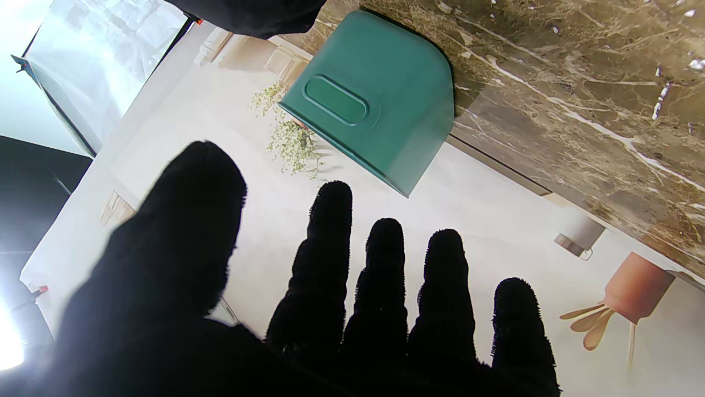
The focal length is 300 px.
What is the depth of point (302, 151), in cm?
77.5
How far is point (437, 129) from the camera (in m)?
0.403
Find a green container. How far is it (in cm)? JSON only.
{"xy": [370, 92], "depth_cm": 31.1}
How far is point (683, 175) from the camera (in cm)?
24.5
